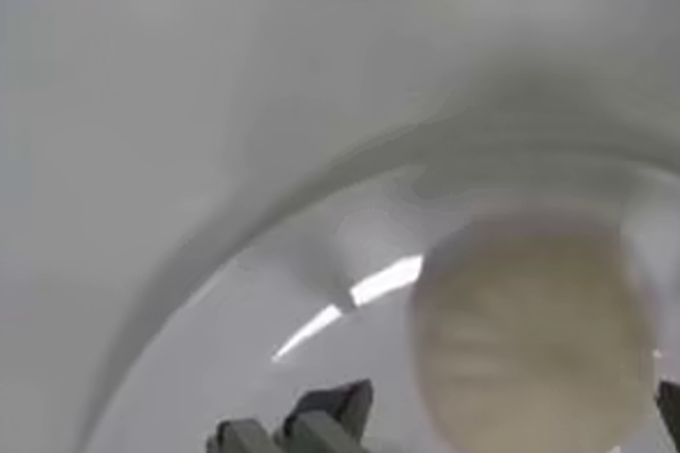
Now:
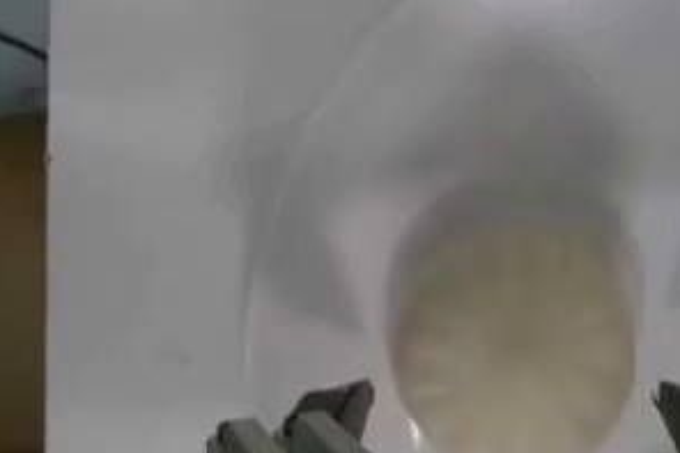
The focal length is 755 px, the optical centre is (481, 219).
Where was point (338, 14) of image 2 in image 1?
[156, 278]
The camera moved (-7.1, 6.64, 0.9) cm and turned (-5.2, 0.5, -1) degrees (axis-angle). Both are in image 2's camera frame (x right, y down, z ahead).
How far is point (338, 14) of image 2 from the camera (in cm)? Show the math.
Same point in image 1: (156, 278)
Lens distortion: small
Corrected for the turn = (156, 278) rotated by (5.2, -0.5, 1) degrees = (149, 204)
Shift in y = 204 - 14 = 190 px
Pixels from centre = 204 - 219 = -15 px
Depth = (focal length * move down - pixels from centre * move ahead) / shift = (755 * 6.64 - (-15) * 0.9) / 190 = (5013.2 - (-13.5)) / 190 = 5026.7 / 190 = 26.5 cm
